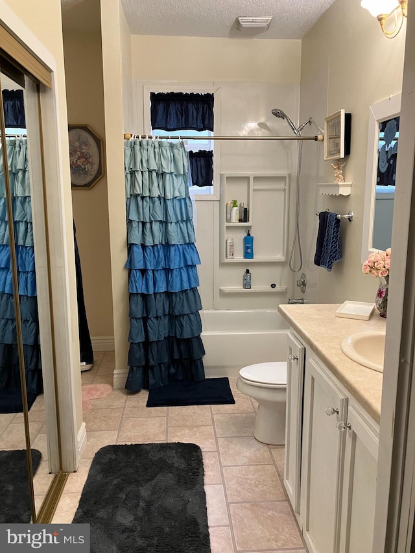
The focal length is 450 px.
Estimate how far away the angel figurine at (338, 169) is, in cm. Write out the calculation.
Edge pixels: (337, 160), (337, 182)
Actual span: about 15.1 cm
Span in pixels = 182 - 160 = 22 px
Distance = focal length * actual span / span in pixels = 450 * 15.1 / 22 = 308.9 cm
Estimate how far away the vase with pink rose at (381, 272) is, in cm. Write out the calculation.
Edge pixels: (389, 247), (383, 317)
Actual span: about 32.8 cm
Span in pixels = sqrt((389 - 383)^2 + (317 - 247)^2) = 70 px
Distance = focal length * actual span / span in pixels = 450 * 32.8 / 70 = 210.9 cm
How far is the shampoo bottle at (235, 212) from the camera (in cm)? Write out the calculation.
Edge pixels: (234, 200), (234, 223)
Actual span: about 21.0 cm
Span in pixels = 223 - 200 = 23 px
Distance = focal length * actual span / span in pixels = 450 * 21.0 / 23 = 410.9 cm
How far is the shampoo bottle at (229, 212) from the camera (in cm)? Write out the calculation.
Edge pixels: (229, 201), (227, 223)
Actual span: about 19.8 cm
Span in pixels = sqrt((229 - 227)^2 + (223 - 201)^2) = 22 px
Distance = focal length * actual span / span in pixels = 450 * 19.8 / 22 = 405.0 cm
